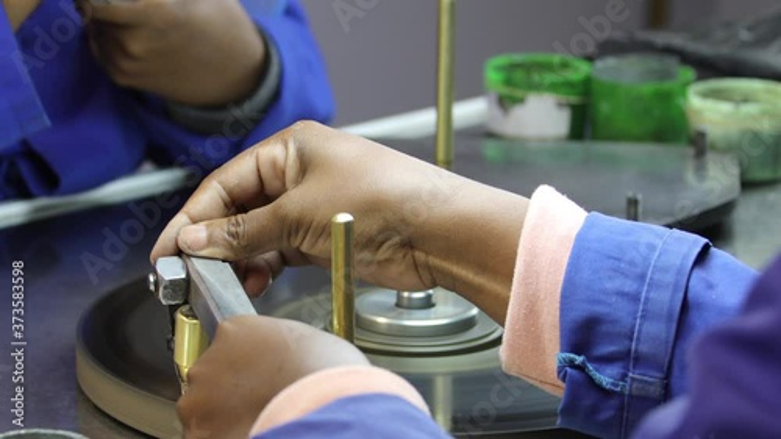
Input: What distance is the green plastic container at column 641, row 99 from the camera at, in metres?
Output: 1.700 m.
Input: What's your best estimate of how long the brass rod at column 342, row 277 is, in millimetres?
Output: 67 mm.
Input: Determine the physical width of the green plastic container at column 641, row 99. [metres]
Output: 0.081 m.
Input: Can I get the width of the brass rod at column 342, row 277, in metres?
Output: 0.011 m.
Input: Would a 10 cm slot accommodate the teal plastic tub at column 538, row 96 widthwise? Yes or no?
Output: Yes.
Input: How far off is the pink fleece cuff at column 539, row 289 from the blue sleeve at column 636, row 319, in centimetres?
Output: 6.5 cm.
